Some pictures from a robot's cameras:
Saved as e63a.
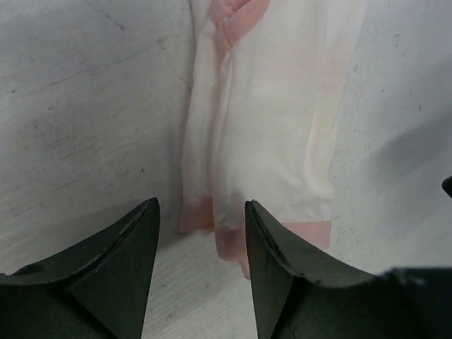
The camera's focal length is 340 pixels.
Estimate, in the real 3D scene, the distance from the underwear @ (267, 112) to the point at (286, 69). About 0.9 inches.
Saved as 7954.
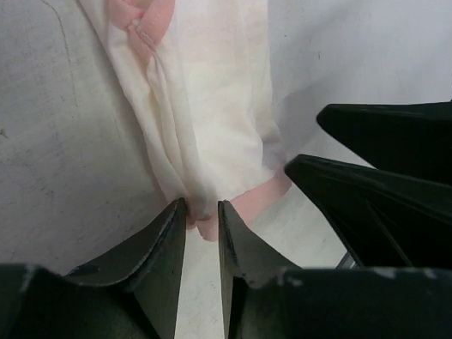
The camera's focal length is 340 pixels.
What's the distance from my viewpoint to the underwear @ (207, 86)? About 5.7 inches.
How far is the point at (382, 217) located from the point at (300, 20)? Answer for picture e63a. About 6.1 inches.
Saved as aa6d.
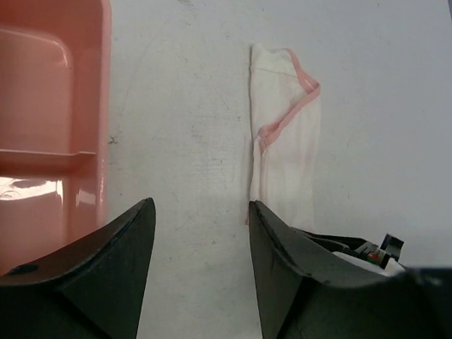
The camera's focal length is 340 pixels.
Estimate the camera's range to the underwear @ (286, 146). About 15.3 inches.
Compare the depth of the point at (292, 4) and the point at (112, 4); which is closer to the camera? The point at (112, 4).
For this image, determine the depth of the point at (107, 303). About 3.3 inches.
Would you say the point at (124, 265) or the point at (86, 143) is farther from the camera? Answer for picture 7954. The point at (86, 143).
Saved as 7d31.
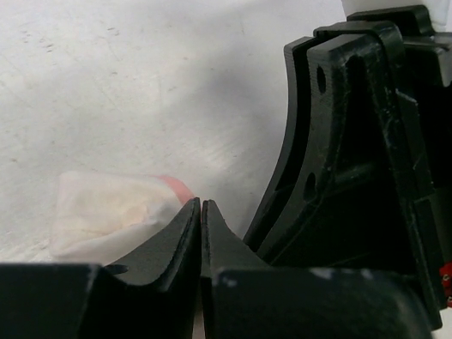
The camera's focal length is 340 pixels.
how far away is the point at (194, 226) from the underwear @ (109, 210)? About 2.7 inches.
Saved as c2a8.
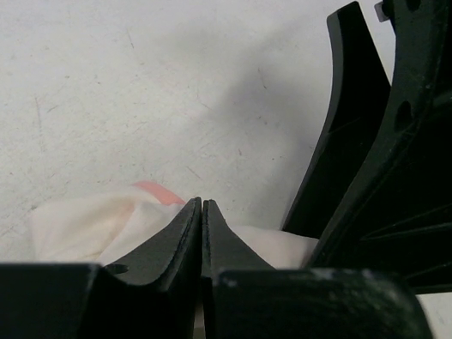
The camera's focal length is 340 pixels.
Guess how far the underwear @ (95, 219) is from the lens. About 5.8 inches.
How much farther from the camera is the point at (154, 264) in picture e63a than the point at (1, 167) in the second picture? 2.2 inches.
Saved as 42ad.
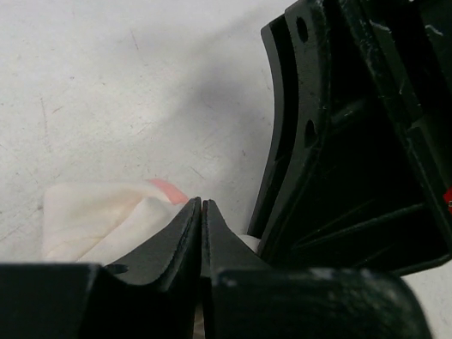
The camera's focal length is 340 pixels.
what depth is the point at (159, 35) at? About 9.5 inches.
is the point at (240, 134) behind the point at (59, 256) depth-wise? Yes.
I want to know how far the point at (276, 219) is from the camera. About 4.9 inches.
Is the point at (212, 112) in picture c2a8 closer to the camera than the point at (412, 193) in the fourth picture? No.
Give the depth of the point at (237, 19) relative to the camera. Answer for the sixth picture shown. About 11.5 inches.
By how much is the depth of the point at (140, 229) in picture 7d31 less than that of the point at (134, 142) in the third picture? 5.2 inches.
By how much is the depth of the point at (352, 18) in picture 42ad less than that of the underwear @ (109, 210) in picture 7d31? 2.7 inches.
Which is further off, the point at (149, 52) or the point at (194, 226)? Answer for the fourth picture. The point at (149, 52).
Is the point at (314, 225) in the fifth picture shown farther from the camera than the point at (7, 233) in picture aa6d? No.
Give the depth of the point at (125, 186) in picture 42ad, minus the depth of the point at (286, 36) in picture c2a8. -5.7 inches.
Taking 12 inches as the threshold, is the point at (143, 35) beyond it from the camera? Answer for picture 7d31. No.
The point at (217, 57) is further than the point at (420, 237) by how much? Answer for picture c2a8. About 5.4 inches.
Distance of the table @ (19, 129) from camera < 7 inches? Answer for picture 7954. Yes.
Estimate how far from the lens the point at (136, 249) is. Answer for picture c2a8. About 3.5 inches.
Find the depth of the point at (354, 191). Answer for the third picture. About 17.5 inches.
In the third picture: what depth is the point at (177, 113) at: About 12.6 inches.
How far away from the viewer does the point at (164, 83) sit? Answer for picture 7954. About 4.6 inches.
